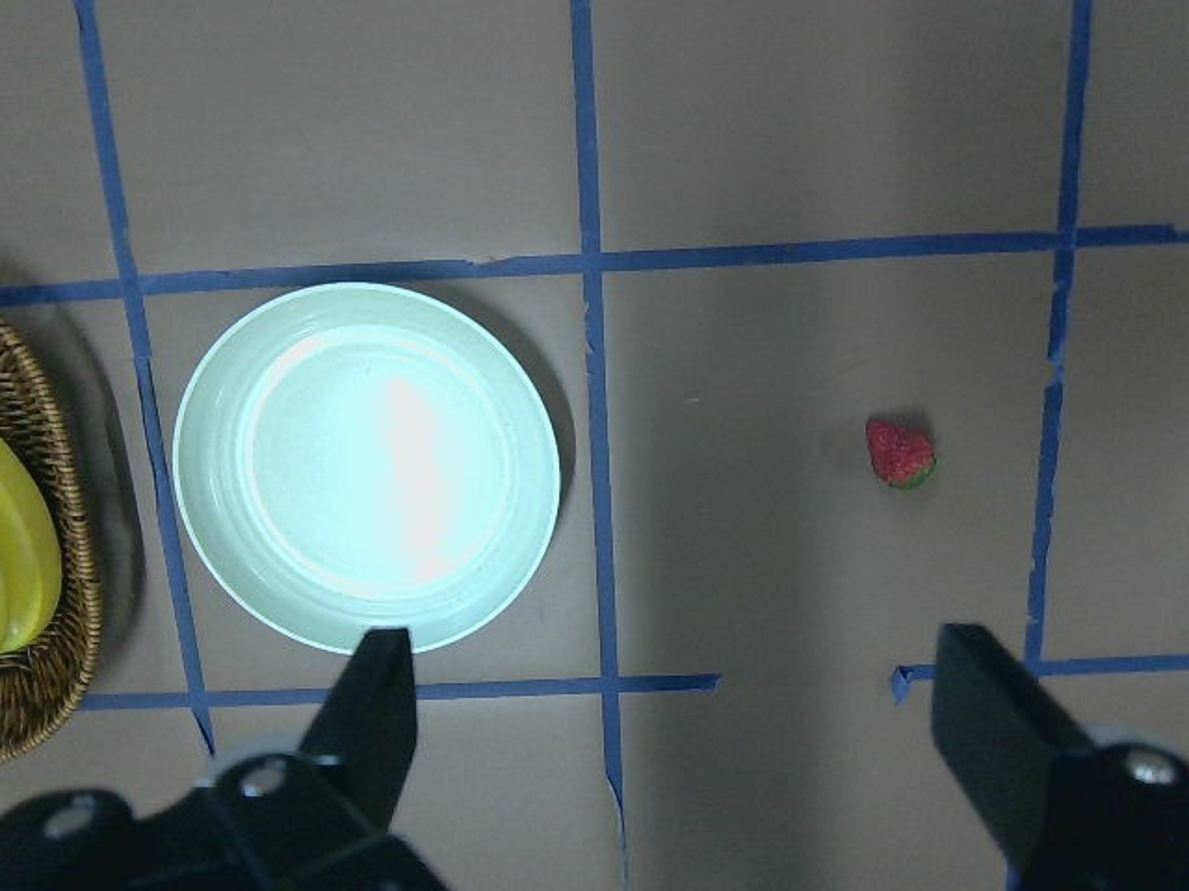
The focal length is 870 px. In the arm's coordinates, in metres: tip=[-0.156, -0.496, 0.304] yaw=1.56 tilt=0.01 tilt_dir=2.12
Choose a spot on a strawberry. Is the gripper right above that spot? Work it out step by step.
Strawberry: pixel (901, 450)
Spot straight below the gripper: (640, 399)
Gap right in the picture ≈ 0.130 m
Gap up in the picture ≈ -0.024 m
Picture right, in the arm's axes = (cos(yaw), sin(yaw)) = (cos(1.56), sin(1.56)) = (0.011, 1.000)
Picture up, in the arm's axes = (-sin(yaw), cos(yaw)) = (-1.000, 0.011)
Move = gap right × picture right + gap up × picture up = 0.130 × (0.011, 1.000) + (-0.024) × (-1.000, 0.011) = (0.025, 0.130) m
Goal = tip + move = (-0.156, -0.496) + (0.025, 0.130) = (-0.131, -0.366) m
Distance to move = √(0.025² + 0.130²) = 0.132 m
Lined up (within 0.02 m)? 0.132 ≥ 0.02, so no
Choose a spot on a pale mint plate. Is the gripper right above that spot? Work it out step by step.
Pale mint plate: pixel (368, 481)
Spot straight below the gripper: (640, 399)
Gap right in the picture ≈ -0.145 m
Gap up in the picture ≈ -0.041 m
Picture right, in the arm's axes = (cos(yaw), sin(yaw)) = (cos(1.56), sin(1.56)) = (0.011, 1.000)
Picture up, in the arm's axes = (-sin(yaw), cos(yaw)) = (-1.000, 0.011)
Move = gap right × picture right + gap up × picture up = -0.145 × (0.011, 1.000) + (-0.041) × (-1.000, 0.011) = (0.039, -0.145) m
Goal = tip + move = (-0.156, -0.496) + (0.039, -0.145) = (-0.117, -0.641) m
Distance to move = √(0.039² + (-0.145)²) = 0.150 m
Lined up (within 0.02 m)? 0.150 ≥ 0.02, so no
